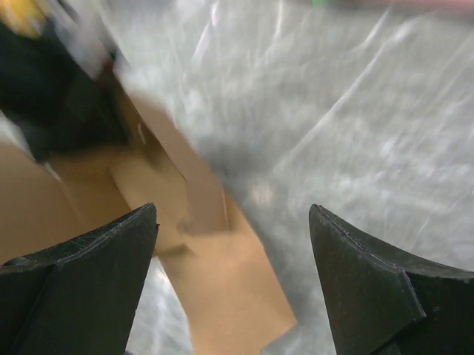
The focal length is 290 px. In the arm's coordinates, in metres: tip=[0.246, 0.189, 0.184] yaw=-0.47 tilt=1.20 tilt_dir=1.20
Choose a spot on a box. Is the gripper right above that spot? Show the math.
Box: pixel (209, 251)
Spot straight below the gripper: (278, 242)
Offset right in the picture ≈ -0.054 m
Offset up in the picture ≈ -0.012 m
Picture right, in the arm's axes = (cos(yaw), sin(yaw)) = (cos(-0.47), sin(-0.47)) = (0.892, -0.453)
Picture up, in the arm's axes = (-sin(yaw), cos(yaw)) = (0.453, 0.892)
Move = offset right · picture right + offset up · picture up = -0.054 · (0.892, -0.453) + (-0.012) · (0.453, 0.892) = (-0.054, 0.014) m
Target = tip + move = (0.246, 0.189) + (-0.054, 0.014) = (0.192, 0.203) m
Length of the move = √((-0.054)² + 0.014²) = 0.056 m
Lined up (within 0.02 m)? 0.056 ≥ 0.02, so no
